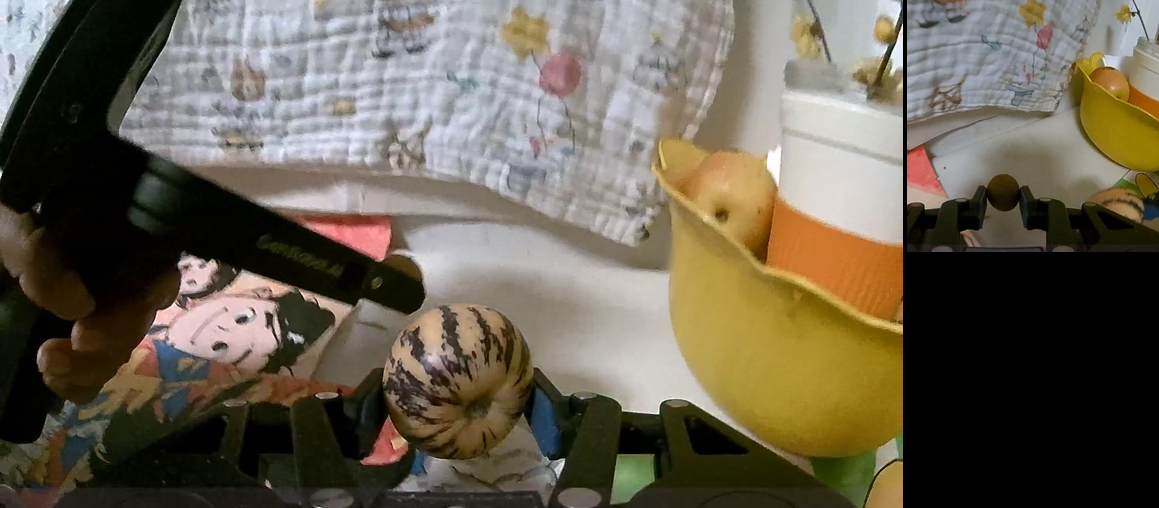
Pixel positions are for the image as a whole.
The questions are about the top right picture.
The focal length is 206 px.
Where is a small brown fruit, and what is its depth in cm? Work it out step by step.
Pixel: (1003, 192)
Opposite edges: (1003, 173), (1003, 211)
Span in pixels = 211 - 173 = 38 px
True span ≈ 2.8 cm
Distance from the camera = focal length · true span / span in pixels = 206 · 2.8 / 38 = 15.2 cm
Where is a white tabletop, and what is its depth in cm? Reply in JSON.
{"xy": [1029, 149], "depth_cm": 25.3}
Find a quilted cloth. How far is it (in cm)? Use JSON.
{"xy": [917, 46], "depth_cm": 12.5}
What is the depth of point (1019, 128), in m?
0.278
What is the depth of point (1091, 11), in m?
0.181
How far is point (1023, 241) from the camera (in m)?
0.165
